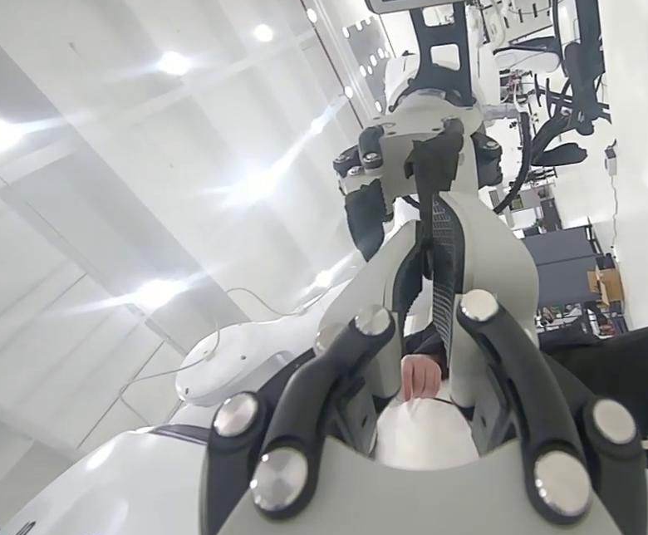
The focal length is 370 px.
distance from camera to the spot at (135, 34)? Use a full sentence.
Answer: The camera is separated from the spot at (135, 34) by 455.6 centimeters.
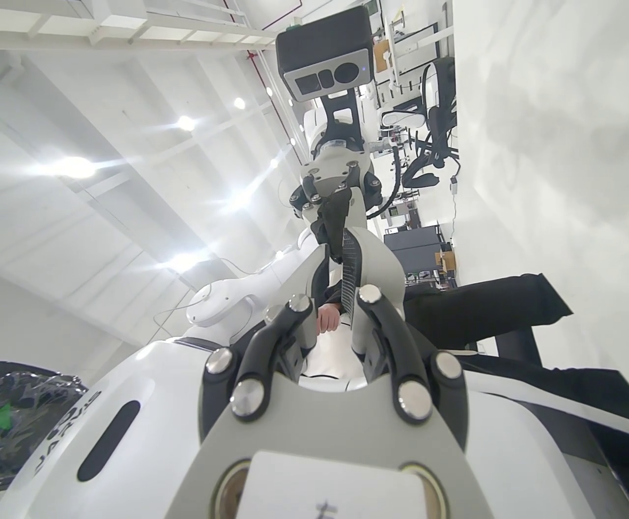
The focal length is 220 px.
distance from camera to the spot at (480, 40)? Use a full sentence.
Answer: The camera is separated from the spot at (480, 40) by 23.1 centimeters.
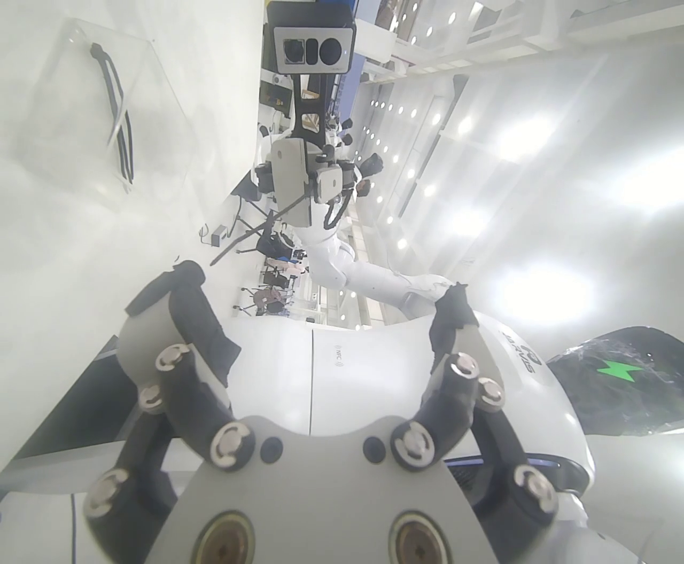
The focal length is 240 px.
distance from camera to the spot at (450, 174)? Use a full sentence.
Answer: The camera is separated from the spot at (450, 174) by 520.8 centimeters.
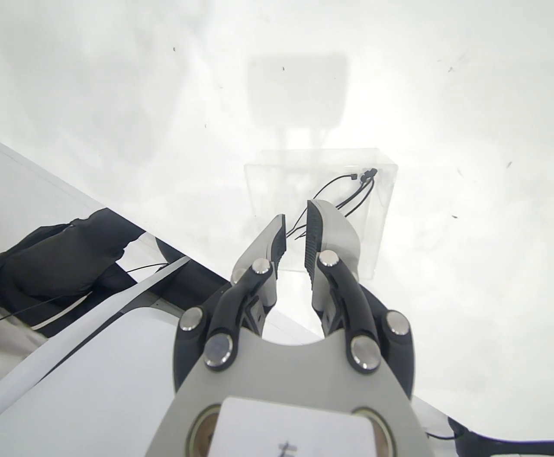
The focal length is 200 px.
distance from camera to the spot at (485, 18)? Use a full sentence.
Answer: The camera is separated from the spot at (485, 18) by 10.0 centimeters.
